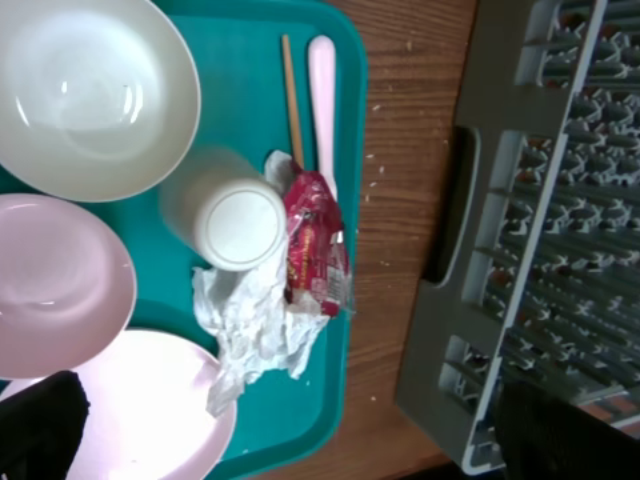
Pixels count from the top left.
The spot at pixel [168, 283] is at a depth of 13 in.
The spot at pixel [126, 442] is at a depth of 14 in.
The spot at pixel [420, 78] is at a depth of 15 in.
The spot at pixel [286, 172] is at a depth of 13 in.
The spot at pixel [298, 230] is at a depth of 13 in.
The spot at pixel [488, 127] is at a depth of 15 in.
